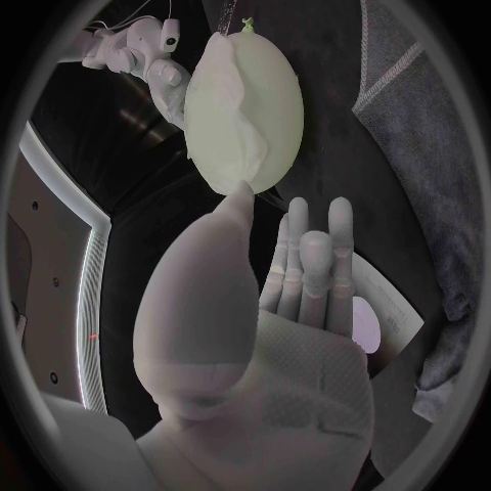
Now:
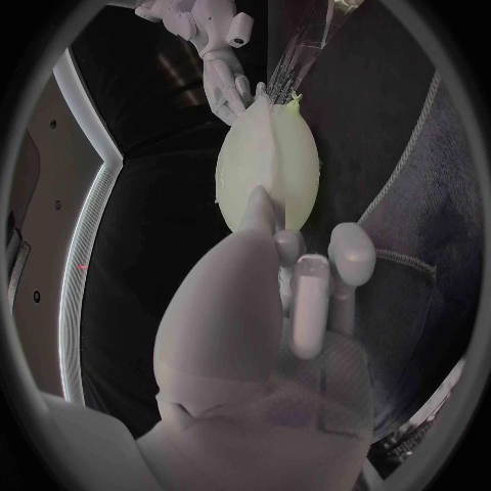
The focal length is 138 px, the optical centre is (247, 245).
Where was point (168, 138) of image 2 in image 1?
[145, 183]
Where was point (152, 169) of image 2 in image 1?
[138, 217]
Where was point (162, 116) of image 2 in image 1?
[134, 164]
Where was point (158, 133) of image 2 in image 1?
[135, 182]
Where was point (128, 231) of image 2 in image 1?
[128, 285]
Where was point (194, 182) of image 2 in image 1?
[179, 212]
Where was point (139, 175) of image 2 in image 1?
[127, 228]
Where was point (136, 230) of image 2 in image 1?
[136, 281]
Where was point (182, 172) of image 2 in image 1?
[166, 208]
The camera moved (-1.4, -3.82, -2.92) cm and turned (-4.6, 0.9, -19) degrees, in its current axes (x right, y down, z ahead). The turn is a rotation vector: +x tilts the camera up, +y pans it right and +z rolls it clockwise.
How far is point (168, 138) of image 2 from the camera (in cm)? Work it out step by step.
Match in image 1: (145, 183)
Lens distortion: too large to triangulate
Estimated depth ≈ 85.2 cm
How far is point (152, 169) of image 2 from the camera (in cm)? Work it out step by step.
Match in image 1: (138, 217)
Lens distortion: too large to triangulate
Estimated depth ≈ 81.9 cm
